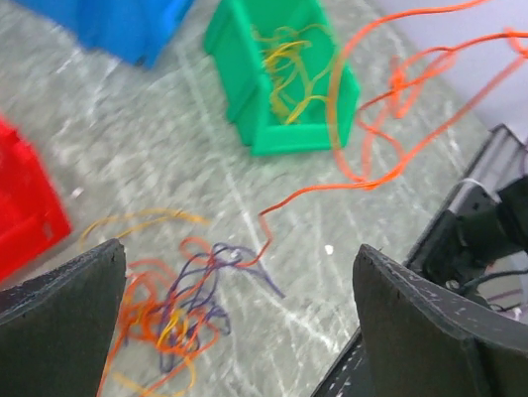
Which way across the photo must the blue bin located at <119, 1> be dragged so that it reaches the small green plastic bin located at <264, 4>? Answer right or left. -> right
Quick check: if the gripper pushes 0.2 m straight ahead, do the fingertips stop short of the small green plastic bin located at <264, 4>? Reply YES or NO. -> YES
